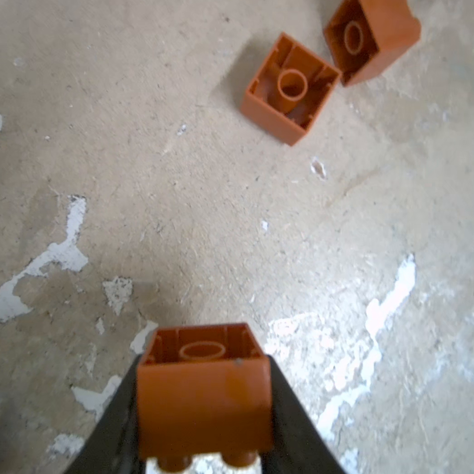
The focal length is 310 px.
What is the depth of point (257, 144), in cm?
15.2
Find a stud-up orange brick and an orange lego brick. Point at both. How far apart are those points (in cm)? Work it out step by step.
Stud-up orange brick: pixel (372, 30), depth ≈ 12.8 cm
Orange lego brick: pixel (202, 372), depth ≈ 7.0 cm
Offset in the image plane ≈ 12.5 cm
Depth offset = 12.8 − 7.0 = 5.8 cm
Distance = √(offset in the image plane² + depth offset²) = √(12.5² + 5.8²) = 13.8 cm
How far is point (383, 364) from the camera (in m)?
0.143
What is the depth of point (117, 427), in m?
0.065
